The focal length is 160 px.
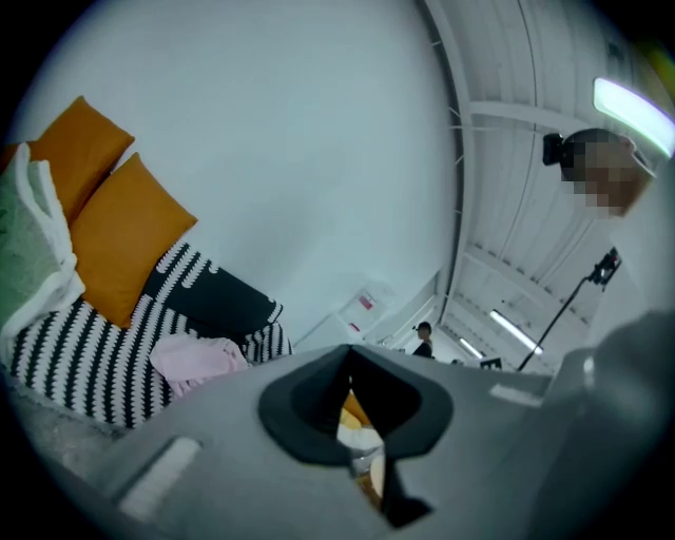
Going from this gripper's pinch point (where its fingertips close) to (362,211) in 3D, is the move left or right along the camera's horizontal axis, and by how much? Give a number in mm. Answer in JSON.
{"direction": "right", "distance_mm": 166}

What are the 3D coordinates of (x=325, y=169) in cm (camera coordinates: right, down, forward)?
(-9.8, -64.0, 91.7)

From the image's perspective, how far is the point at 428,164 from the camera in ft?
4.455

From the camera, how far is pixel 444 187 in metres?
1.698

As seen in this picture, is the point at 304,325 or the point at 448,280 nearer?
the point at 304,325

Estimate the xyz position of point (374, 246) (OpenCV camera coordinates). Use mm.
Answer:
(332, -226, 1521)

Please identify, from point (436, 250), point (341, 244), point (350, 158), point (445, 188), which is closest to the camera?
point (350, 158)

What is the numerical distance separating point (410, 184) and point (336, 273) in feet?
3.706

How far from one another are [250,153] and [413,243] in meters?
1.856

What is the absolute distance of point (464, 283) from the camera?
3.160 m

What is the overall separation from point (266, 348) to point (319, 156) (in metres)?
1.243

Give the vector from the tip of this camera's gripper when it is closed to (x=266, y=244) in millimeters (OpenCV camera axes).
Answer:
(-481, -214, 842)

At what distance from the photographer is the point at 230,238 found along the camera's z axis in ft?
2.634

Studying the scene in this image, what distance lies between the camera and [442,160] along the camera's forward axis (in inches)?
56.45

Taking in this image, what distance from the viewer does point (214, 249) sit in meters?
0.773

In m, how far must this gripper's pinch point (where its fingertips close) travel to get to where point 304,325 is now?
1.468

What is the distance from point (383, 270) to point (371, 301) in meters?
0.373

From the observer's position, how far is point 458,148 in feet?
4.522

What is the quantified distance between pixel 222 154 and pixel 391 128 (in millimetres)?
1183

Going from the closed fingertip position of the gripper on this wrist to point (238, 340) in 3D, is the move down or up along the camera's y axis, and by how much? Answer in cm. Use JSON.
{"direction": "down", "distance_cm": 44.6}

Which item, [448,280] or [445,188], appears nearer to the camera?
[445,188]

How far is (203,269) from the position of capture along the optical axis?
748 millimetres

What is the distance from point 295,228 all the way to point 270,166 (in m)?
0.411

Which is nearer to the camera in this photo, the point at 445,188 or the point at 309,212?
the point at 309,212

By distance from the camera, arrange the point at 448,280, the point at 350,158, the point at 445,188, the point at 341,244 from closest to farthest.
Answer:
the point at 350,158 → the point at 341,244 → the point at 445,188 → the point at 448,280

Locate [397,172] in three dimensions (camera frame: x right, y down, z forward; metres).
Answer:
(0.491, -0.849, 1.226)

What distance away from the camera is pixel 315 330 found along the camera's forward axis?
1.565 metres
